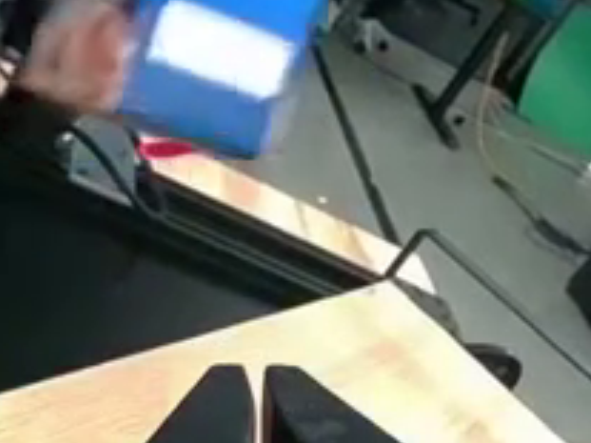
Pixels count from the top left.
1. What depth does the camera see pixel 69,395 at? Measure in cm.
26.7 cm, roughly.
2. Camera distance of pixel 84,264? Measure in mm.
591 mm from the camera.
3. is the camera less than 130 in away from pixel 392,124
no
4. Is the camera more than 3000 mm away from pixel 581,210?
yes
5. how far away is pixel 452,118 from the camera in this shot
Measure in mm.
About 4843 mm from the camera.
